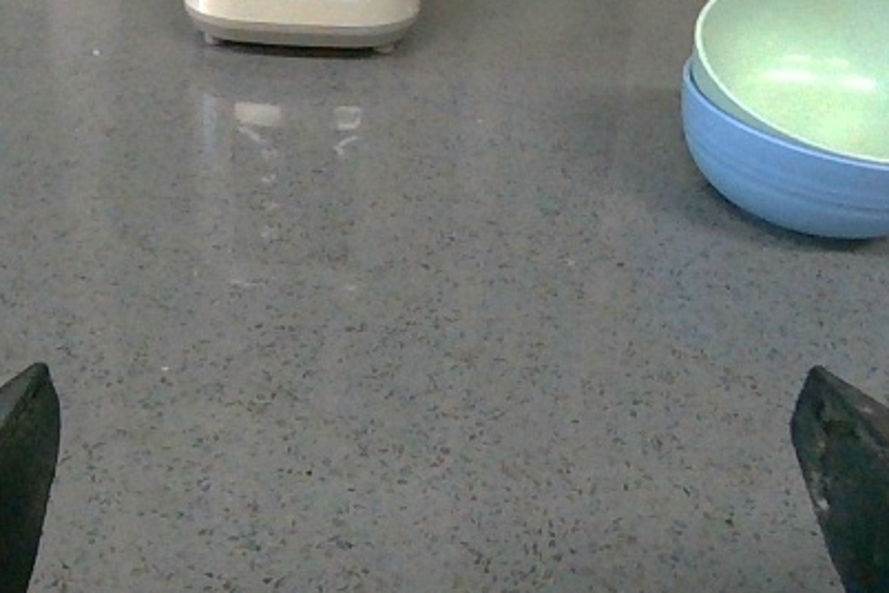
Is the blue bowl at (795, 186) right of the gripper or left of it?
Right.
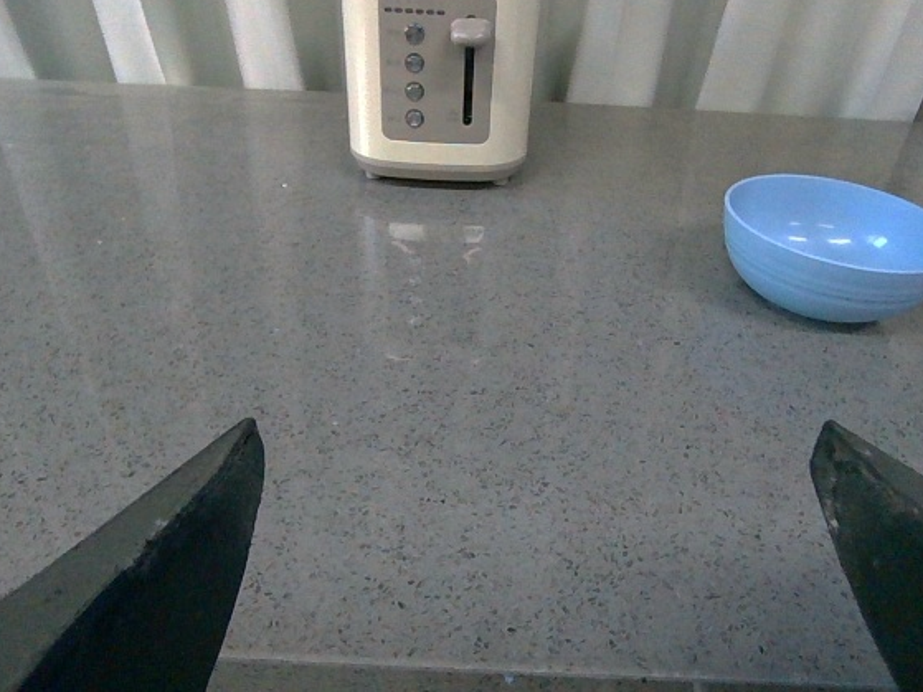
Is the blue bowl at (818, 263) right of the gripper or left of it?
Right.
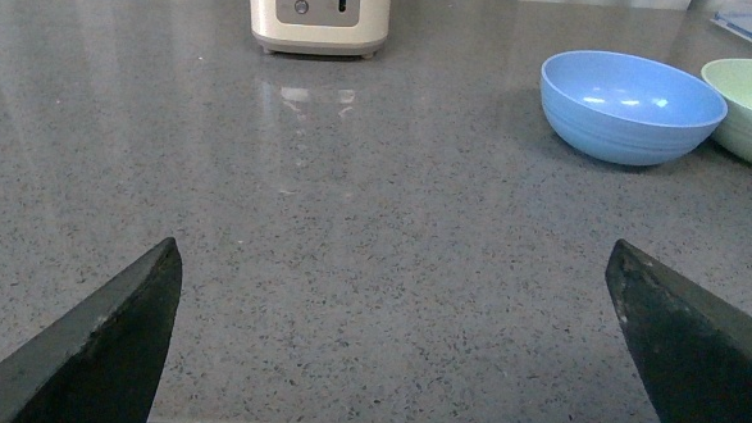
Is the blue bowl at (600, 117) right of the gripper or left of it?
Right.
